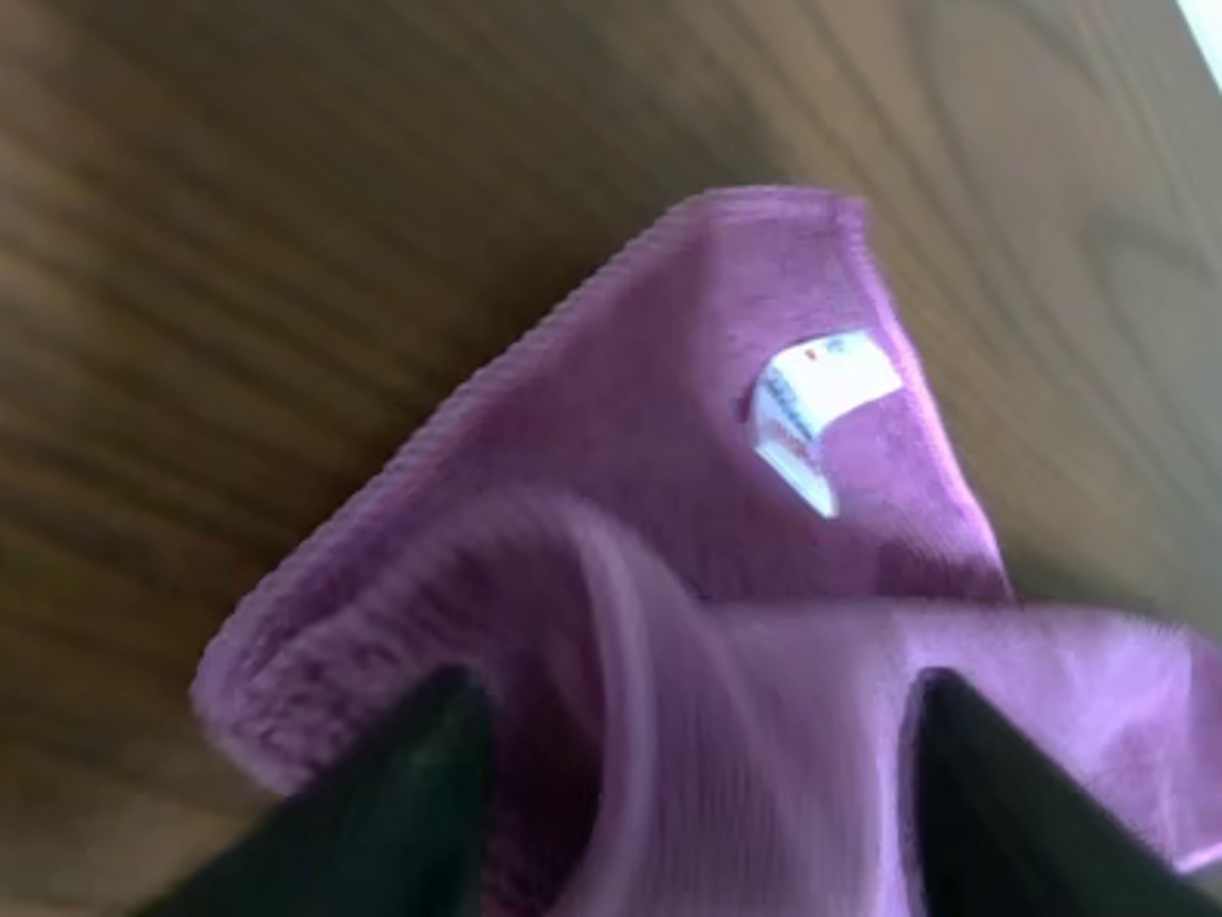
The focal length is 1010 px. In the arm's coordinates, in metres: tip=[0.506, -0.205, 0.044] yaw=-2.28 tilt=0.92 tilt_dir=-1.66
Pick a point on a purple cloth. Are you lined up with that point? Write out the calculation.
Purple cloth: at (578, 548)
Spot straight below the gripper: (472, 653)
Error right in the image: about 0.011 m
Error up in the image: about 0.012 m
Image right, in the arm's axes = (cos(yaw), sin(yaw)) = (cos(-2.28), sin(-2.28)) = (-0.651, -0.759)
Image up, in the arm's axes = (-sin(yaw), cos(yaw)) = (0.759, -0.651)
Move = error right * image right + error up * image up = 0.011 * (-0.651, -0.759) + 0.012 * (0.759, -0.651) = (0.002, -0.016) m
Target = tip + move = (0.506, -0.205) + (0.002, -0.016) = (0.508, -0.221) m
Distance to move = sqrt(0.002^2 + (-0.016)^2) = 0.016 m
Lined up (within 0.02 m)? 0.016 < 0.02, so yes
